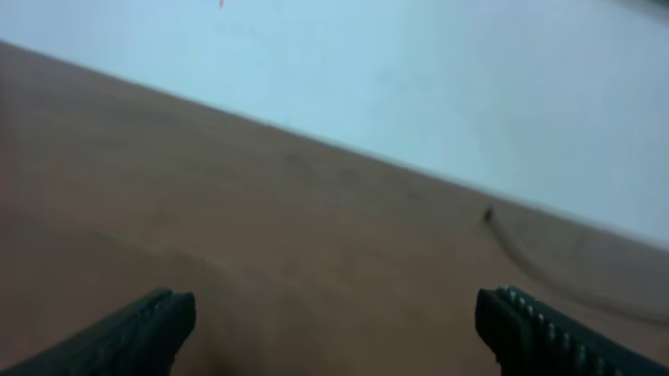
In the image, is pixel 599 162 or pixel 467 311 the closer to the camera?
pixel 467 311

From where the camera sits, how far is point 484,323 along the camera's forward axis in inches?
3.86

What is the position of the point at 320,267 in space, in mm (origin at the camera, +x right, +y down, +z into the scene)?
(-17, 80, 344)

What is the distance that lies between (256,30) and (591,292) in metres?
0.62

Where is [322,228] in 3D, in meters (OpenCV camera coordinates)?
(-0.017, 0.047, 0.400)

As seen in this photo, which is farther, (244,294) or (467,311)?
(467,311)

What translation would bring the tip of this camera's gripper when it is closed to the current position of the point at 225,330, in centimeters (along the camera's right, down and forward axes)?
(-8.4, 7.4, 16.1)

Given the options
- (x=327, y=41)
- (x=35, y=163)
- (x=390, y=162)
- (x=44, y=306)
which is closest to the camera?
(x=44, y=306)

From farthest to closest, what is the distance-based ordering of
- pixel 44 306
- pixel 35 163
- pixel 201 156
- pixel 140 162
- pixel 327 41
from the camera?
1. pixel 327 41
2. pixel 201 156
3. pixel 140 162
4. pixel 35 163
5. pixel 44 306

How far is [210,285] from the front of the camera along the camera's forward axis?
11.22 inches

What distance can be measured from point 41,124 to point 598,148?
2.801 ft

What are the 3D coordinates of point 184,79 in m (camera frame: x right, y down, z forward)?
(-0.256, -0.182, 0.566)

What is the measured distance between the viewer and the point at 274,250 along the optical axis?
345 mm

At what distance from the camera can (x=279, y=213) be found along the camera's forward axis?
0.40m

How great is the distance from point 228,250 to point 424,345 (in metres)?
0.20

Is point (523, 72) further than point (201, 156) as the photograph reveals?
Yes

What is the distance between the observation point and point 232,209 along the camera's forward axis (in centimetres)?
37.6

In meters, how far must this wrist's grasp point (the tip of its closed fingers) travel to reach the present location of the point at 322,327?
0.21

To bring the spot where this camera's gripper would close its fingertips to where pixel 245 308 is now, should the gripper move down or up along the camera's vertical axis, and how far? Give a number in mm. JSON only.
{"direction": "down", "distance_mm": 65}

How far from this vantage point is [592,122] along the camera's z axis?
589 millimetres

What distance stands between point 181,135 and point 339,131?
26.0 centimetres

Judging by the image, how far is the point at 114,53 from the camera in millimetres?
547

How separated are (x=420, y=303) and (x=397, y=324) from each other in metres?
0.04

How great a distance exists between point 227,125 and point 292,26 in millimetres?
185

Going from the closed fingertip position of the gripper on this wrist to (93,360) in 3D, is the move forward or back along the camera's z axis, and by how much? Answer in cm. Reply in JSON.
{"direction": "back", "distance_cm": 3.3}

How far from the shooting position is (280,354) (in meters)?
0.25

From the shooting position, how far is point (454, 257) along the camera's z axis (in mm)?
434
